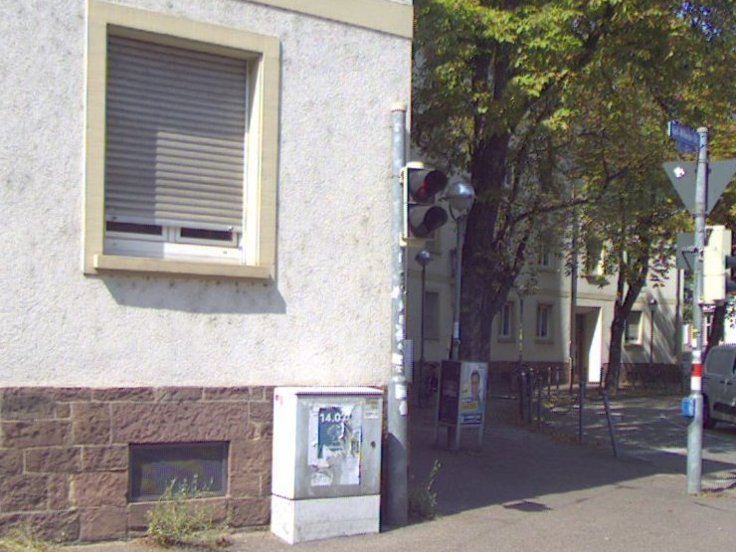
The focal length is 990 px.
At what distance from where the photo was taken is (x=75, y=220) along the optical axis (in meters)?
6.62

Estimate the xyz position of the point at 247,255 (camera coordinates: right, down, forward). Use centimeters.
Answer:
(-94, -16, 755)

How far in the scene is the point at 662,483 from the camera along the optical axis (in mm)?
11918

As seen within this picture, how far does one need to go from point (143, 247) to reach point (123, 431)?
1315mm

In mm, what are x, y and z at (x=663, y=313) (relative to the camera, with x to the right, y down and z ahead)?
(14078, 1811, 48995)

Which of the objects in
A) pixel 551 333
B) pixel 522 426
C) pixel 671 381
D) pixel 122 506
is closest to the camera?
pixel 122 506

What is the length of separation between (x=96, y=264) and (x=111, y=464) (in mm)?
1343

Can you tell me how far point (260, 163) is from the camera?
7.49 m

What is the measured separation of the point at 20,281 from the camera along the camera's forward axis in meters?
6.38

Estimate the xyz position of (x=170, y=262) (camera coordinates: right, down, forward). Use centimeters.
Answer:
(-141, -10, 694)

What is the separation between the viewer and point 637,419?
22713mm

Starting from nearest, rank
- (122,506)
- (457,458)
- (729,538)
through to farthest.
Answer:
(122,506), (729,538), (457,458)

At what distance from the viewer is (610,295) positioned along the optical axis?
46.8m

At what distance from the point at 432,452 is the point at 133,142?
718 cm

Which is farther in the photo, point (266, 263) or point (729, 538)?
point (729, 538)

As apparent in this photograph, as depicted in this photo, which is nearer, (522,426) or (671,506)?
(671,506)

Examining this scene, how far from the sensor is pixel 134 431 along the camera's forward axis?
674cm

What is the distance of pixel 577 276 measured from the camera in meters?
45.2

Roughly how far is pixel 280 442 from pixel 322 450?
13.2 inches

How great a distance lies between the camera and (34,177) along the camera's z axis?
255 inches

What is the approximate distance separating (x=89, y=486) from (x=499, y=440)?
971 cm

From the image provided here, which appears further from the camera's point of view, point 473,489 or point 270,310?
point 473,489

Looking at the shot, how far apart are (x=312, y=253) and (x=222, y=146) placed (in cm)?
105
